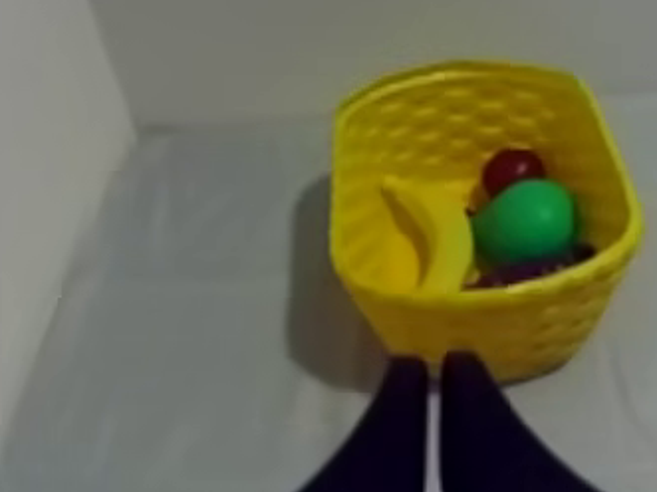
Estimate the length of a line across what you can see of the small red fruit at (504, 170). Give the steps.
True size ≈ 4.6 cm
Edges: (483, 179), (539, 156)
Size in pixels = √((539 - 483)² + (179 - 156)²) = 61 px
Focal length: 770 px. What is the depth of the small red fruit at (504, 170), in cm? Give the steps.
Depth = focal length · true size / size in pixels = 770 · 4.6 / 61 = 58.1 cm
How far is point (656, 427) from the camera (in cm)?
43.7
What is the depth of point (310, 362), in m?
0.511
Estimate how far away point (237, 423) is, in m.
0.477
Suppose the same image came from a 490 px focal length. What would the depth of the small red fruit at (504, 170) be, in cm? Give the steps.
Depth = focal length · true size / size in pixels = 490 · 4.6 / 61 = 37.0 cm
